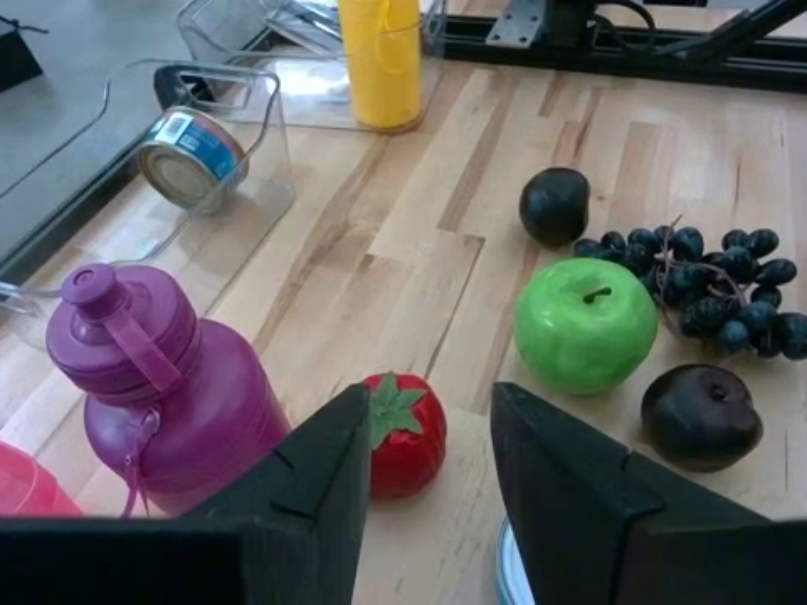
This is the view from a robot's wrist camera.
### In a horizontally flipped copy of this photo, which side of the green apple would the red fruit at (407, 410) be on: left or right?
Right.

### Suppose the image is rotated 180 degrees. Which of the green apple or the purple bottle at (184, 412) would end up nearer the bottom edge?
The green apple.

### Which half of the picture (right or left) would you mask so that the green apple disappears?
Right.

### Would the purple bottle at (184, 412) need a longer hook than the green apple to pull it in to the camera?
No.

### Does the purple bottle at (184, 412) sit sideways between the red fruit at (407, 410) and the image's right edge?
No.

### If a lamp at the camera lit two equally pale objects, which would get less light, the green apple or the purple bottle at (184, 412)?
The green apple.

